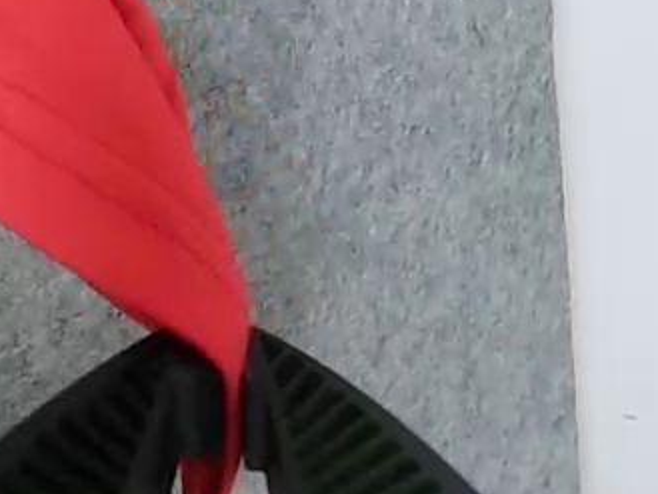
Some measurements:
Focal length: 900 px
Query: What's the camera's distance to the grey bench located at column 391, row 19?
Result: That's 29.1 cm.
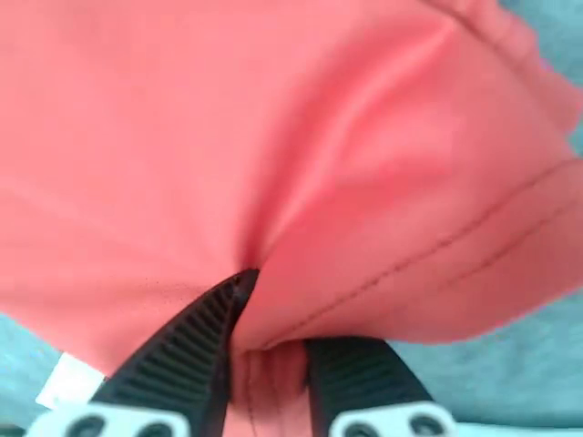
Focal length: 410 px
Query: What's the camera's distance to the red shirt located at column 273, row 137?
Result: That's 12.2 cm.
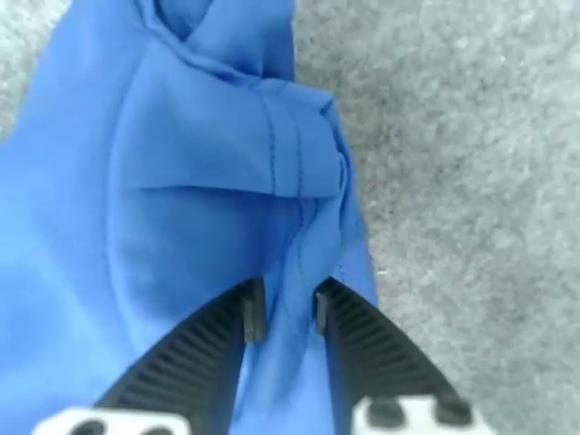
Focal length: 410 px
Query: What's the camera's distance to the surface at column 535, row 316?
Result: That's 15.2 cm.
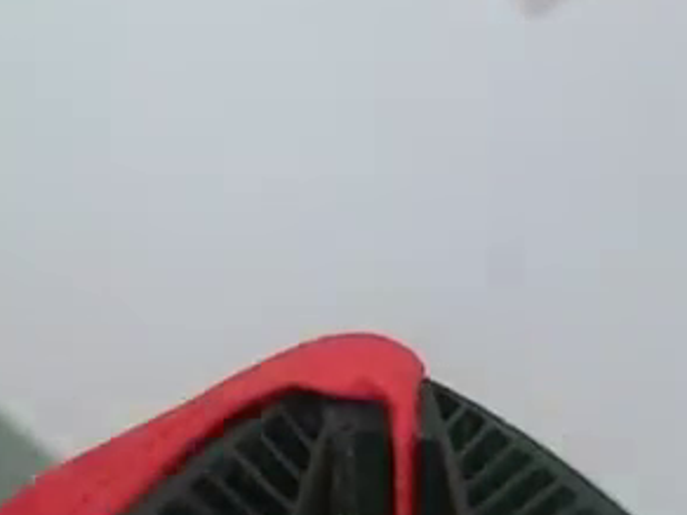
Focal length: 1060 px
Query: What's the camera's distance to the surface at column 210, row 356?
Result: That's 53.6 cm.
